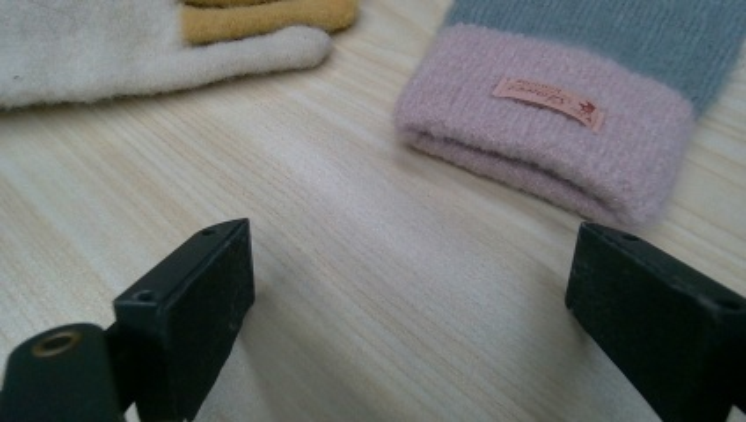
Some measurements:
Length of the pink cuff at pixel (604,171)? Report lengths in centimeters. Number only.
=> 7.9
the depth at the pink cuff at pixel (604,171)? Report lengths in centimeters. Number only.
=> 9.9
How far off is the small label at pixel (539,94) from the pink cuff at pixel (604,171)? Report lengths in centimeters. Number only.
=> 3.0
